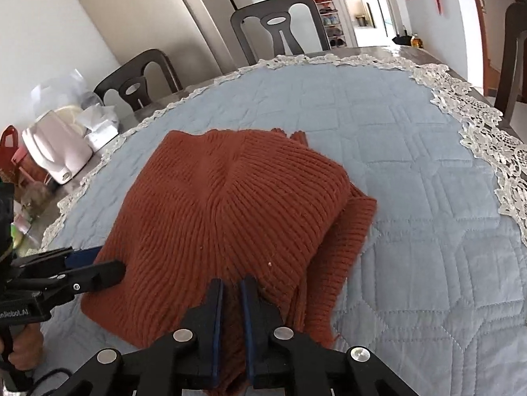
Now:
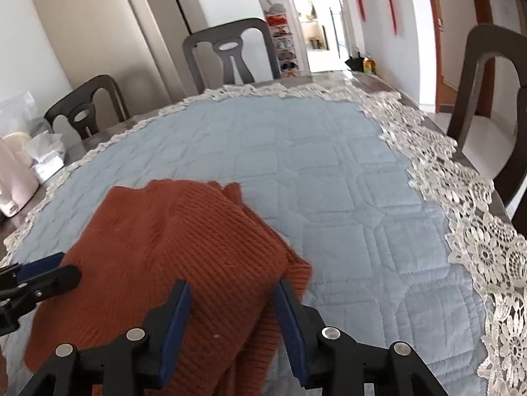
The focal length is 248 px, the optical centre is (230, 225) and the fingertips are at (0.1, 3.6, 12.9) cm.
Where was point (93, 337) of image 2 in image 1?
[154, 276]
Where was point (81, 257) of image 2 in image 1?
[140, 200]
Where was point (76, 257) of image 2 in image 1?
[135, 201]
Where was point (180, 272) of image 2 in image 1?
[247, 211]
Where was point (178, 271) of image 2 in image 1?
[245, 210]
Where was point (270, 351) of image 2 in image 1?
[341, 276]
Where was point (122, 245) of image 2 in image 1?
[185, 186]
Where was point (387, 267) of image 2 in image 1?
[445, 212]
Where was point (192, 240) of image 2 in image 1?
[259, 180]
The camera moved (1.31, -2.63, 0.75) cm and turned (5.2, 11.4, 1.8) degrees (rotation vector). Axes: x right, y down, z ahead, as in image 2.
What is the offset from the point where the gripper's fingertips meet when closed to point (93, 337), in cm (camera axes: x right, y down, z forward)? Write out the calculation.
Match in image 1: (154, 276)
Lens distortion: too large to triangulate
Estimated depth ≈ 11.7 cm
Right of the camera ≈ -7.9 cm
Down from the camera ≈ 6.4 cm
From the fingertips = (right, down, depth) - fingertips = (-7.9, 6.4, 11.7) - (0.1, 3.6, 12.9) = (-8.0, 2.8, -1.2) cm
Between the fingers? no
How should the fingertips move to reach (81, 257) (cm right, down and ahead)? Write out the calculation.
Match in image 1: (140, 200)
Lens distortion: too large to triangulate
Estimated depth ≈ 16.5 cm
Right of the camera ≈ -11.4 cm
Down from the camera ≈ 2.4 cm
From the fingertips = (right, down, depth) - fingertips = (-11.4, 2.4, 16.5) - (0.1, 3.6, 12.9) = (-11.5, -1.2, 3.6) cm
Between the fingers? no
